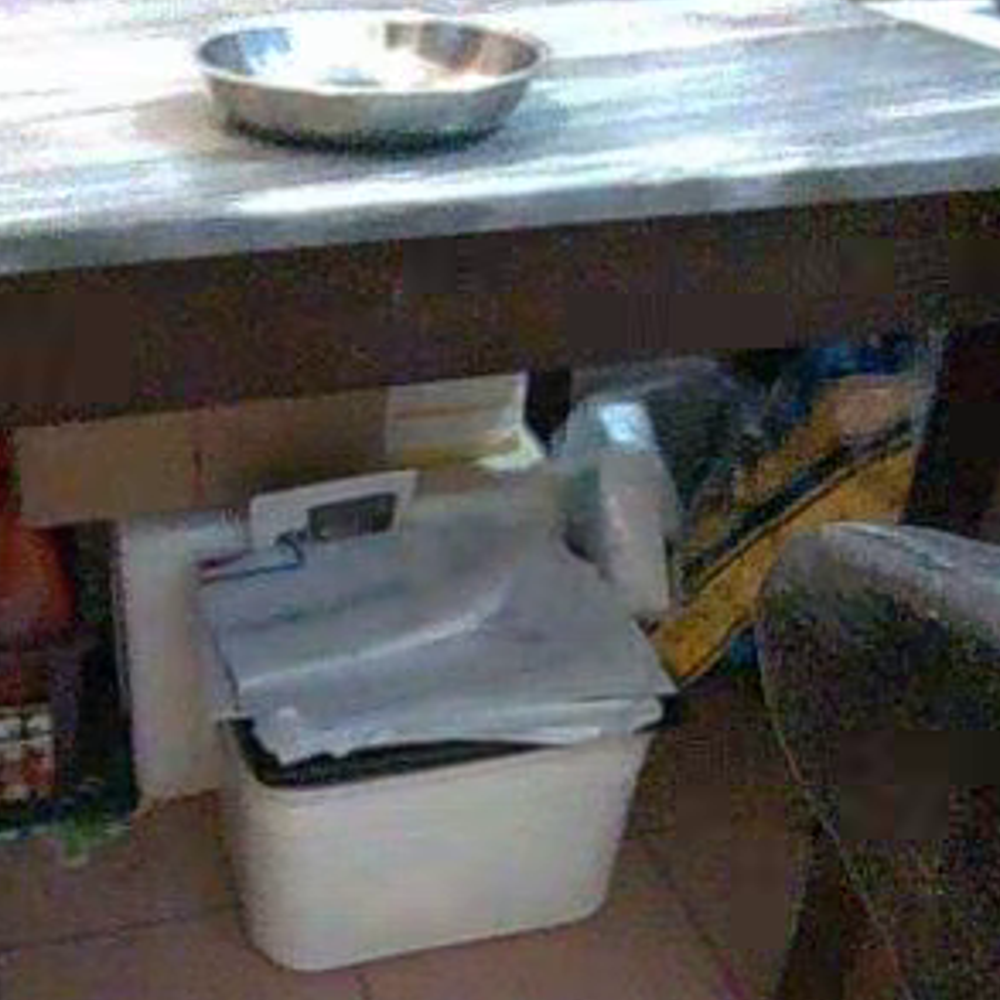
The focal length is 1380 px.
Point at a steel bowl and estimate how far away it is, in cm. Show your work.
Position in the image: (373, 100)
Edges: (206, 80), (530, 80)
Size in the image = 530 − 206 = 324 px
True size ≈ 13.3 cm
Distance = focal length × true size ÷ size in the image = 1380 × 13.3 ÷ 324 = 56.6 cm
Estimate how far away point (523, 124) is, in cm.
60.5
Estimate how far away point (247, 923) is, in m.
1.09
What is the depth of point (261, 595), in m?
1.07
